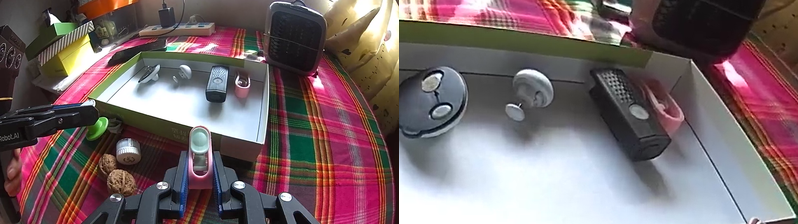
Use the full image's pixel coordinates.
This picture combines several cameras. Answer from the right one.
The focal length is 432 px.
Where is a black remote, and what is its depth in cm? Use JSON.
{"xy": [626, 118], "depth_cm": 25.3}
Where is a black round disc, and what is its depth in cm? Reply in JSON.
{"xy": [430, 103], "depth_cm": 20.7}
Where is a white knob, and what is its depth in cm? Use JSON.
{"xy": [533, 90], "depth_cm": 24.4}
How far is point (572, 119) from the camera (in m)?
0.27
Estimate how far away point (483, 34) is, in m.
0.24
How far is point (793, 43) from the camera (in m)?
0.75
